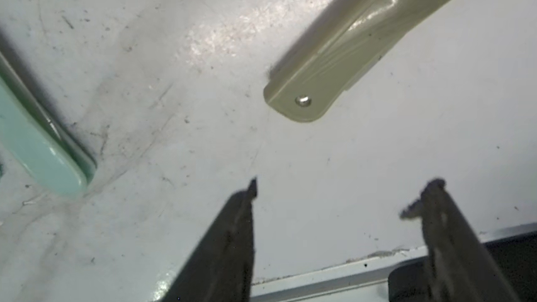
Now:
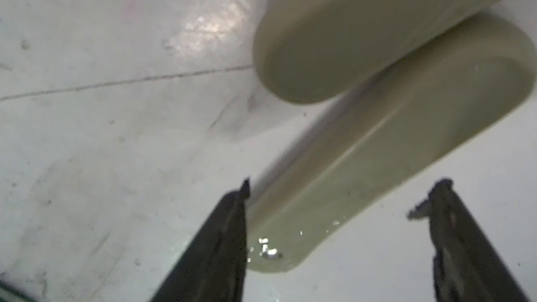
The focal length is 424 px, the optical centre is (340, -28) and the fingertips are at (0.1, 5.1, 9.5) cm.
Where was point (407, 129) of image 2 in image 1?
out of view
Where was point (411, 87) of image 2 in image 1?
out of view
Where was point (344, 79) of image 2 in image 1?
out of view
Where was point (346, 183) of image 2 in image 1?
[368, 26]
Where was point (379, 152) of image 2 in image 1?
out of view
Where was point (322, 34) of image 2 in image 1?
out of view
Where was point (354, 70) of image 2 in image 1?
out of view
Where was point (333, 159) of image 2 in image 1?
[360, 6]
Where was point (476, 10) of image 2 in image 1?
out of view
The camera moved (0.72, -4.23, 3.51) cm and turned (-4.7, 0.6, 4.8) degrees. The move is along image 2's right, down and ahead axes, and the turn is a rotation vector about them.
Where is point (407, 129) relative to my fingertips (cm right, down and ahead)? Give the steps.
Same point in image 1: out of view, so can't triangulate
Depth ~ 9.2 cm
Right of the camera ~ 1.5 cm
Down from the camera ~ 3.2 cm
Offset = (right, down, depth) - fingertips = (1.5, 3.2, 9.2) - (0.1, 5.1, 9.5) = (1.4, -1.9, -0.3) cm
Would closing now pinch that exact spot? no
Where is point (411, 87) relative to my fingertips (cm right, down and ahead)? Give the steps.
Same point in image 1: out of view, so can't triangulate
Depth ~ 8.7 cm
Right of the camera ~ 1.5 cm
Down from the camera ~ 2.2 cm
Offset = (right, down, depth) - fingertips = (1.5, 2.2, 8.7) - (0.1, 5.1, 9.5) = (1.4, -2.9, -0.8) cm
Would closing now pinch that exact spot? no
